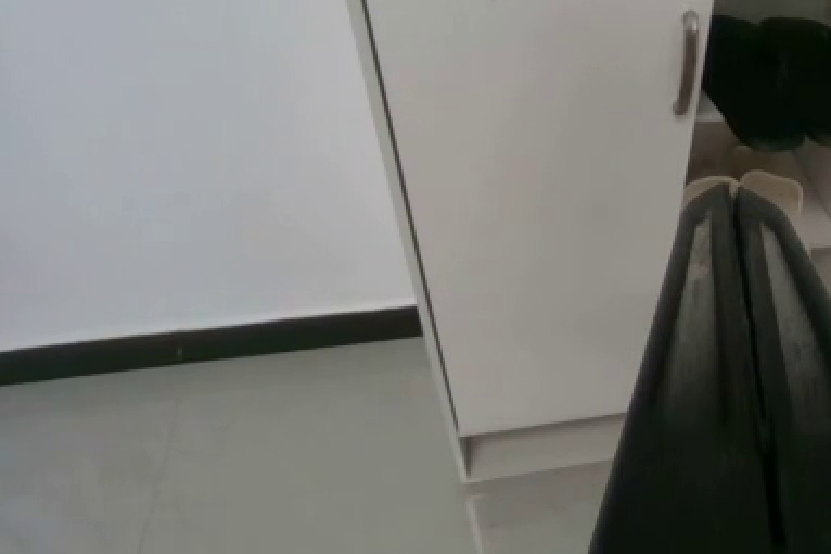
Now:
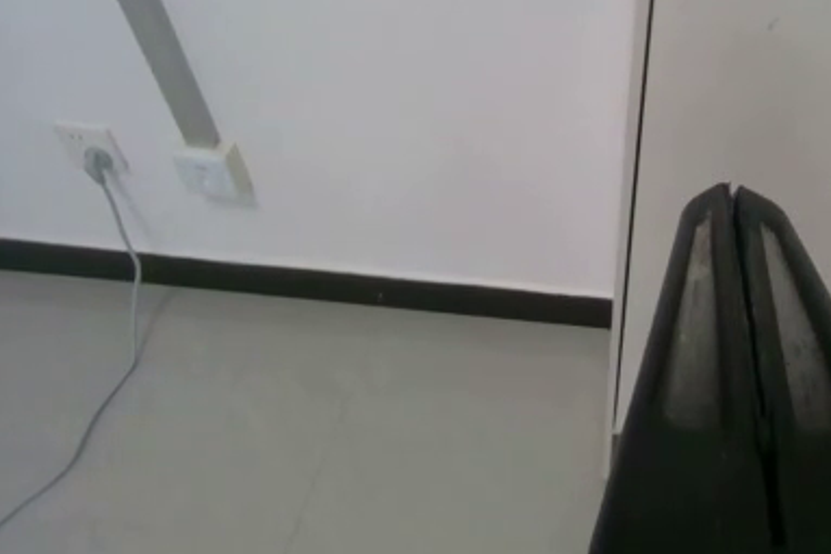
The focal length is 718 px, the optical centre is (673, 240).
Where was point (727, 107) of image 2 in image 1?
[474, 84]
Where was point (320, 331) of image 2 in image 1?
[114, 406]
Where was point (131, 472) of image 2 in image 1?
out of view
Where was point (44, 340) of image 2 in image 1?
out of view
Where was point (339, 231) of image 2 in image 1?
[112, 292]
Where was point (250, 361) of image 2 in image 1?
[29, 459]
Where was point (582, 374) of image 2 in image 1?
[425, 388]
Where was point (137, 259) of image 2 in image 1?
out of view
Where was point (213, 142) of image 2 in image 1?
out of view
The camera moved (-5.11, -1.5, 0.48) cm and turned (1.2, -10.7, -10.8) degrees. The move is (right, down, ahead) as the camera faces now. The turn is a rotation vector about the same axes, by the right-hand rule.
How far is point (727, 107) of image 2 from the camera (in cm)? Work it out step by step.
In image 1: (474, 84)
Lens distortion: small
Without the rotation = (474, 84) rotated by (-1.2, 10.7, 10.8) degrees = (642, 83)
Disparity in x = 642 - 727 = -85 px
Pixels from centre = 642 - 673 = -31 px
Depth = (focal length × move right - pixels from centre × move ahead) / disparity = (718 × (-5.11) - (-31) × 0.48) / (-85) = (-3668.98 - (-14.88)) / (-85) = -3654.1 / (-85) = 43.0 cm
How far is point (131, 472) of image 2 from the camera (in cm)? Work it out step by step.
In image 1: out of view, so can't triangulate
Estimated depth ≈ 77.7 cm
